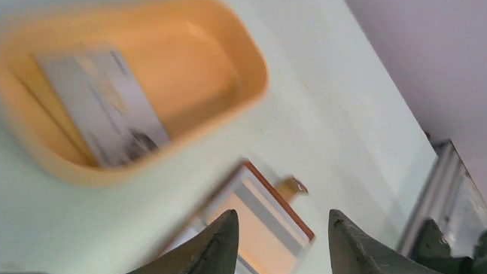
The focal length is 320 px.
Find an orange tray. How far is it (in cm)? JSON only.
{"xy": [181, 38], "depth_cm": 28.9}
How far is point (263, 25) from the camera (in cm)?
36.8
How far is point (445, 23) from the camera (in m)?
0.511
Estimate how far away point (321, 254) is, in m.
0.331
